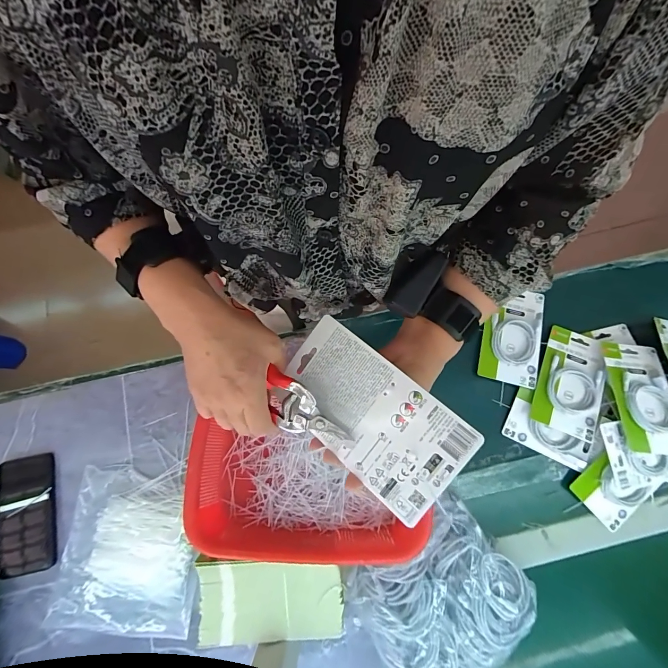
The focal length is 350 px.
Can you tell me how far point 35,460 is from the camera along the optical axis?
0.56 m

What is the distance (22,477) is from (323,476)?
0.48 metres

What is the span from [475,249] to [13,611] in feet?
2.69

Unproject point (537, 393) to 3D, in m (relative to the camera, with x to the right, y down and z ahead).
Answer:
(0.343, 0.100, 0.582)

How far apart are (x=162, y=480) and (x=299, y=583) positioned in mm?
267

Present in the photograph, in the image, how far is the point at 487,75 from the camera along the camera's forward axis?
158mm

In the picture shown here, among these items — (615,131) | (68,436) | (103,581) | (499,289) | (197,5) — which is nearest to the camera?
(197,5)

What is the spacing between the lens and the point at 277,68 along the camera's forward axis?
6.58 inches

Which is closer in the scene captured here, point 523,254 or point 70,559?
point 523,254

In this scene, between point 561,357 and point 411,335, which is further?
point 561,357

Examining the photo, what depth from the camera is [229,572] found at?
443mm

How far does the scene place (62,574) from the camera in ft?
1.70

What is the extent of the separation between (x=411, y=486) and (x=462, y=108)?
0.27 m

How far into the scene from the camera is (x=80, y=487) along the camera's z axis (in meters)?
0.55

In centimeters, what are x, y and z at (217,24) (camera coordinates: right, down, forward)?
(-4.7, -12.7, 14.1)

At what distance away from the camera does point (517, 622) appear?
473 mm

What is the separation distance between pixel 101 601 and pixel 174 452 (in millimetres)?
225

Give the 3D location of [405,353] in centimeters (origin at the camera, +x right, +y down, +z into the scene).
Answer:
(6.9, 1.9, 33.2)

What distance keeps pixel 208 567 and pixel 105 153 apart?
1.546ft

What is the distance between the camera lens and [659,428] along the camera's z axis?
0.53 meters

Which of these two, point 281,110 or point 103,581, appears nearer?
point 281,110

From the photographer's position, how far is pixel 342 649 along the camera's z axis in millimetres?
519

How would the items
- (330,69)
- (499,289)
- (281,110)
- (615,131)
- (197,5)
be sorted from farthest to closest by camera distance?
(499,289)
(615,131)
(281,110)
(330,69)
(197,5)
